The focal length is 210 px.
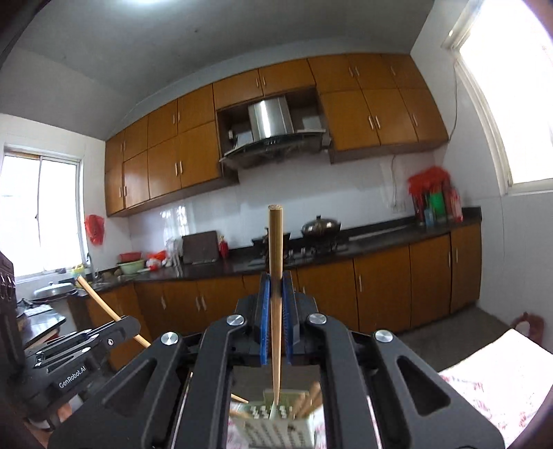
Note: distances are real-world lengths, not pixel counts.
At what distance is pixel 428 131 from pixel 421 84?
0.528m

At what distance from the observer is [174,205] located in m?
2.181

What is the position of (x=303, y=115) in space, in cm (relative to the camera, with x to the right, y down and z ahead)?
(27.5, -107.2, 189.7)

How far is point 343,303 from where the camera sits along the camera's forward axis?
1320 millimetres

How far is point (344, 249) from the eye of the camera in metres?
1.408

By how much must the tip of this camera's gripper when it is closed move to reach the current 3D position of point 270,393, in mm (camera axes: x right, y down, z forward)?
(-10, 238, 136)

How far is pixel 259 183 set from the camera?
1.993 m

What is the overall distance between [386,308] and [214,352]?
5.064 feet

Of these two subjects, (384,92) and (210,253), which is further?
(210,253)

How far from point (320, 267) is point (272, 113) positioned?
127.6 cm

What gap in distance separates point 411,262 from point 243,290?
118.7 cm

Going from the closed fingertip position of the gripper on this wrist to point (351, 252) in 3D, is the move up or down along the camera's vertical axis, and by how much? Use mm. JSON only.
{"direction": "down", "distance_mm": 143}

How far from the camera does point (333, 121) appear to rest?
1.491m

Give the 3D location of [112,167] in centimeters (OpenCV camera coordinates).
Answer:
(-191.0, -66.8, 188.8)

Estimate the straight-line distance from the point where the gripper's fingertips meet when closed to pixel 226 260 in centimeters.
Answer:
179.9

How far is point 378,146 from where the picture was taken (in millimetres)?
1464

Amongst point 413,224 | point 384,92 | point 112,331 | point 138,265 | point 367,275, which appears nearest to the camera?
point 112,331

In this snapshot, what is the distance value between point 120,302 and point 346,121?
96.10 inches

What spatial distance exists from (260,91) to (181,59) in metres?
0.924

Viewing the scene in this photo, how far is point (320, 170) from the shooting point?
1.892 m

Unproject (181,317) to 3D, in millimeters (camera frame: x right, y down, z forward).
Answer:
(-792, 779, 1539)

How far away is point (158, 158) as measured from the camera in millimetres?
1764

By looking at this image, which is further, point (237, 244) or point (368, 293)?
point (237, 244)

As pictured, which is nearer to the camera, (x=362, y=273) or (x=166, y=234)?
(x=362, y=273)

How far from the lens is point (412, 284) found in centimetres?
122.7

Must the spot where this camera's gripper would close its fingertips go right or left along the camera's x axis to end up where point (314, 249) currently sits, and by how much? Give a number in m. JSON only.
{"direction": "right", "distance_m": 0.274}

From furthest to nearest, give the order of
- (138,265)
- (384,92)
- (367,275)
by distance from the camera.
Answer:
(138,265)
(384,92)
(367,275)
